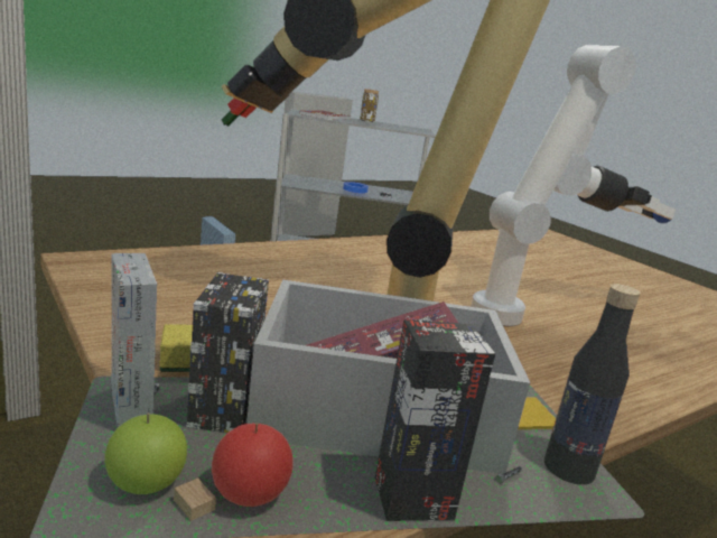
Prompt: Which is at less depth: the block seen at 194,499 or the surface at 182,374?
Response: block seen at 194,499

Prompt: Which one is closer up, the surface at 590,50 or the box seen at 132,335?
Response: box seen at 132,335

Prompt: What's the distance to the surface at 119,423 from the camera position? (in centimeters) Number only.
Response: 63.7

